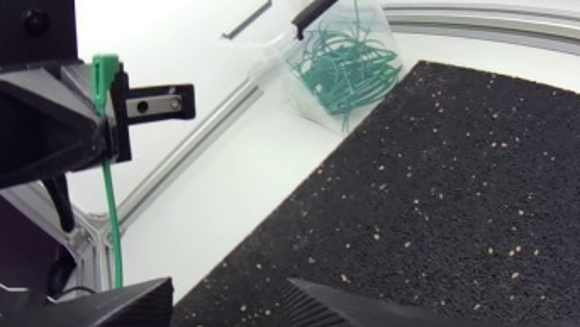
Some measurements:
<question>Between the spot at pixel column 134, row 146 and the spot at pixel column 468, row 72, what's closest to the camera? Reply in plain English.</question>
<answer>Between the spot at pixel column 134, row 146 and the spot at pixel column 468, row 72, the one closer to the camera is the spot at pixel column 468, row 72.</answer>
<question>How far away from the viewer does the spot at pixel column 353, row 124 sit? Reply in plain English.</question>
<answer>The scene depth at the spot at pixel column 353, row 124 is 52.1 cm.</answer>
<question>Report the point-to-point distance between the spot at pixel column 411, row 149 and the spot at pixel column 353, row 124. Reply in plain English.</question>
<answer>The distance separating the spot at pixel column 411, row 149 and the spot at pixel column 353, row 124 is roughly 12.3 cm.</answer>
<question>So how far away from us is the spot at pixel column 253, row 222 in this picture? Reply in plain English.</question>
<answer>As far as I can tell, the spot at pixel column 253, row 222 is 51.2 cm from the camera.</answer>
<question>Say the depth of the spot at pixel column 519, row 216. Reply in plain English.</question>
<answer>The camera is separated from the spot at pixel column 519, row 216 by 28.1 cm.</answer>
